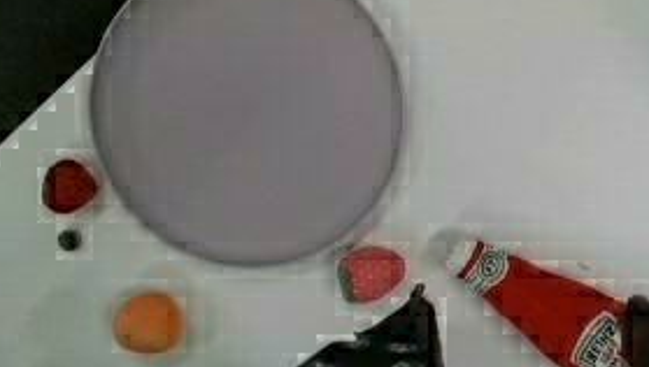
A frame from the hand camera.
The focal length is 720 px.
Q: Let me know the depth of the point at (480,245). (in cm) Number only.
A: 57
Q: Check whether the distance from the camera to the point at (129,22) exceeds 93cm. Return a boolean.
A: False
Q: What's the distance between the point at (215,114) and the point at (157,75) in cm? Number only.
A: 5
